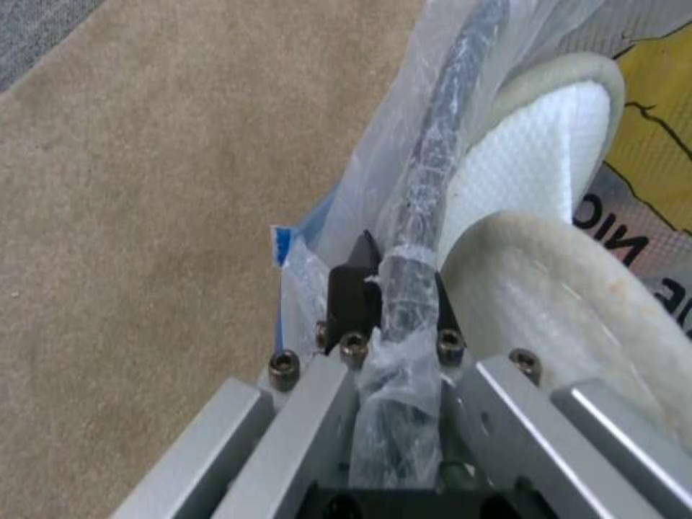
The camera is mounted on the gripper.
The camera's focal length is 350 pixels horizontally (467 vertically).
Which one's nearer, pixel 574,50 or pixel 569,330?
Pixel 569,330
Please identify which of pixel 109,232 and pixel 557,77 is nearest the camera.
Pixel 557,77
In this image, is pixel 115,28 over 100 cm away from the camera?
No
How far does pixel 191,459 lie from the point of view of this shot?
6.8 cm
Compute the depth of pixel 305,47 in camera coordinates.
48.7 cm
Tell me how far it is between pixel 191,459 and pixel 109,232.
37.3 cm
